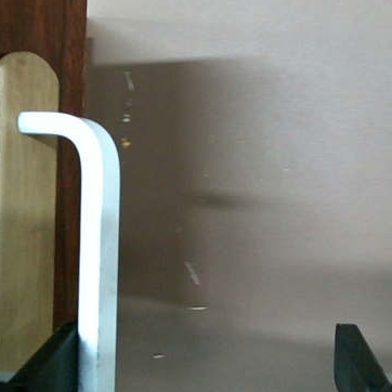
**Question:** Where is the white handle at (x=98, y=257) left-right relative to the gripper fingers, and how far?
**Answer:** 36 millimetres left

